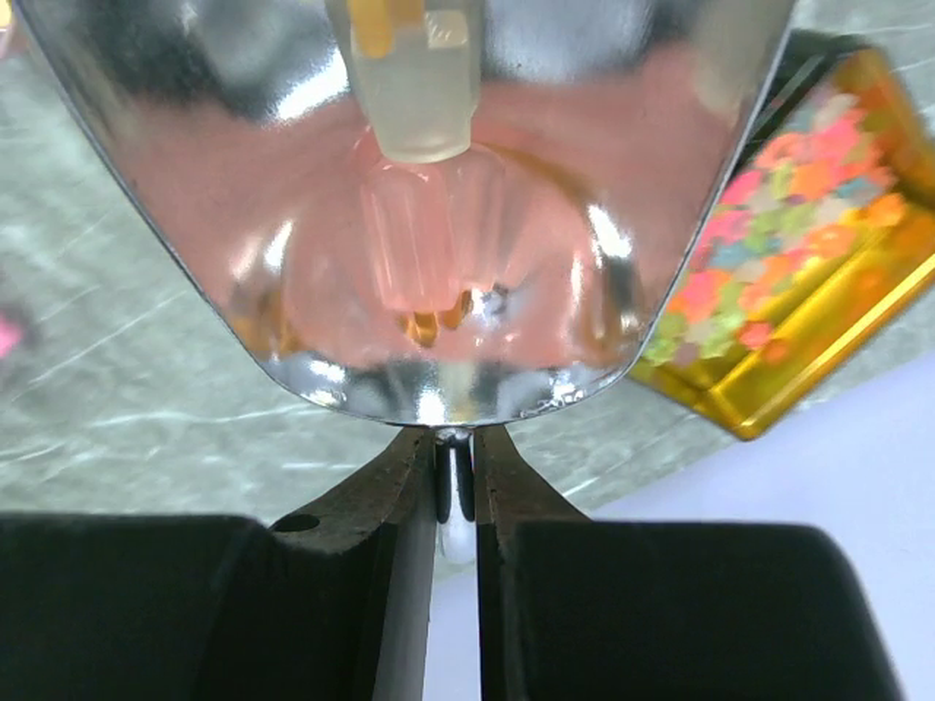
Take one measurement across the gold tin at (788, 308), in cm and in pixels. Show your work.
Actual size ≈ 19.8 cm
Edges: (724, 427), (906, 94)
Size in the image = sqrt((906 - 724)^2 + (427 - 94)^2) = 379 px
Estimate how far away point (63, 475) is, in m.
0.307
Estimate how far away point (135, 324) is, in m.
0.267
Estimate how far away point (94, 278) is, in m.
0.250
